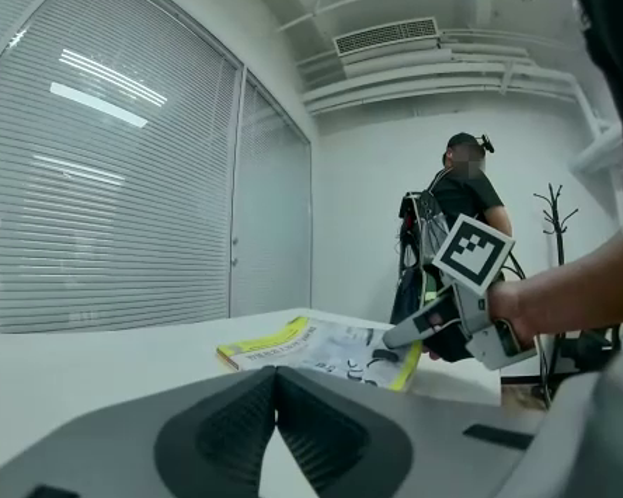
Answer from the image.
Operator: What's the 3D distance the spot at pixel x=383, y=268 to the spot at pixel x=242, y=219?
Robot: 1266 mm.
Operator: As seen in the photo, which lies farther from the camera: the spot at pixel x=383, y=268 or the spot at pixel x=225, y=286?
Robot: The spot at pixel x=383, y=268.
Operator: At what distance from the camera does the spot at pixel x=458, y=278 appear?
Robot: 214 mm.
